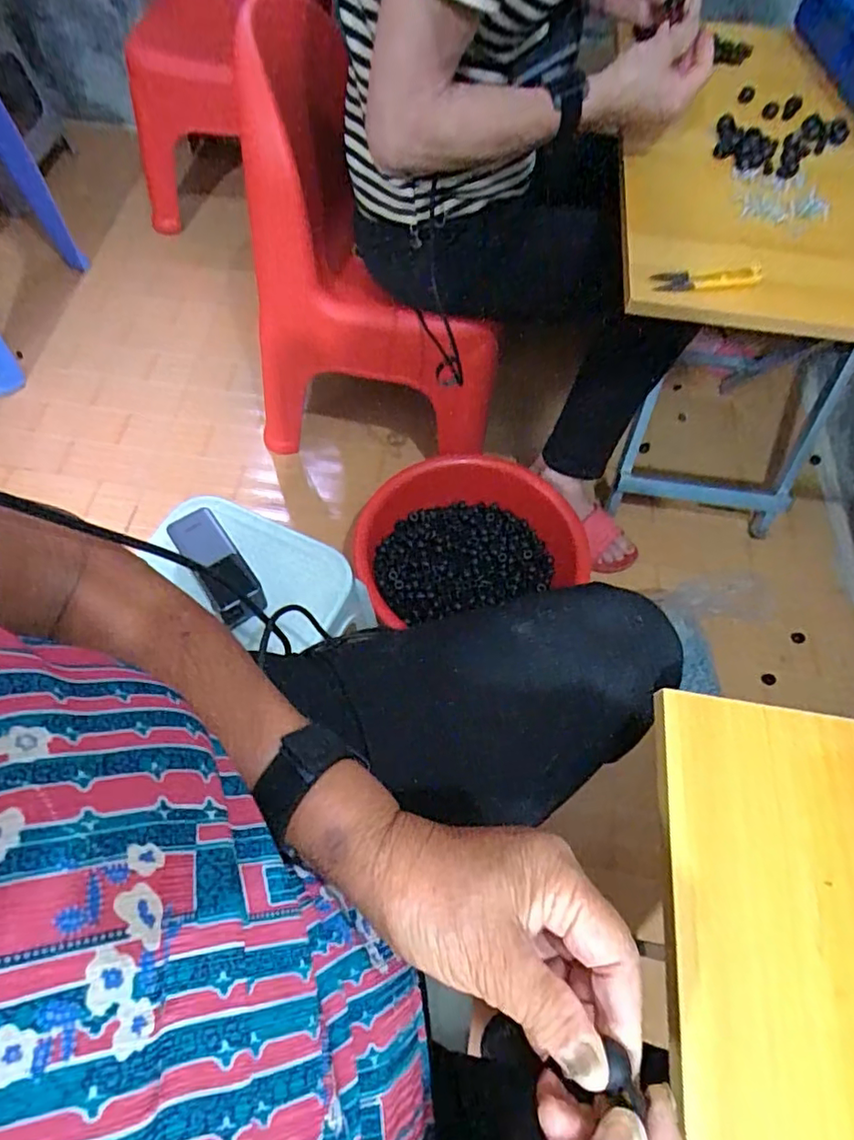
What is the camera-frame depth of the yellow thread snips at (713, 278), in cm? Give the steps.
Edge pixels: (652, 283), (761, 277)
True span across the view ≈ 10.6 cm
Span in the image = √((761 - 652)² + (283 - 277)²) = 109 px
Focal length ≈ 580 px
Distance from the camera = focal length · true span / span in the image = 580 · 10.6 / 109 = 56.4 cm
